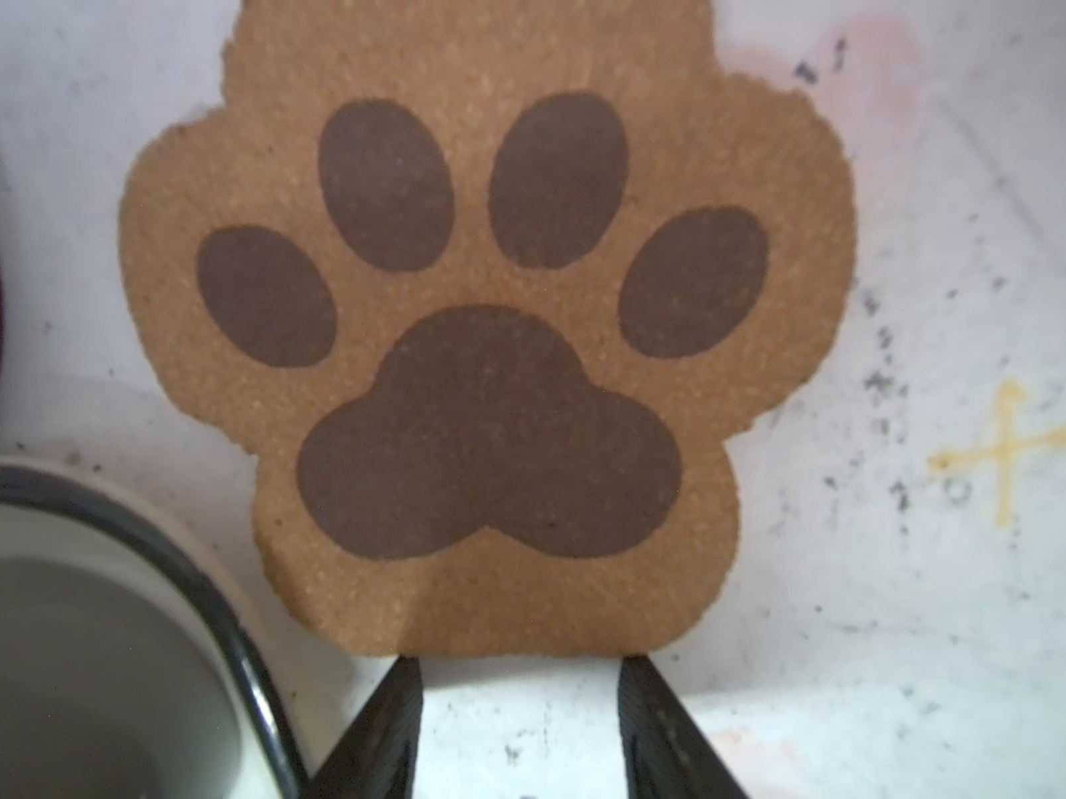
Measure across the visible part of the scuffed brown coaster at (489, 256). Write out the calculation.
Physical size ≈ 12.4 cm
Opposite edges: (139, 327), (836, 327)
Size in pixels = 836 − 139 = 697 px
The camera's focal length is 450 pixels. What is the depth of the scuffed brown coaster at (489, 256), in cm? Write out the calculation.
Distance = focal length × physical size / size in pixels = 450 × 12.4 / 697 = 8.0 cm
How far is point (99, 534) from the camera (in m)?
0.076
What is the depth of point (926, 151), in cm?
7.2
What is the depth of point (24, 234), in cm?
8.1
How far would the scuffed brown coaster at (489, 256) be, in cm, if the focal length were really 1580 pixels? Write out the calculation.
Distance = focal length × physical size / size in pixels = 1580 × 12.4 / 697 = 28.1 cm
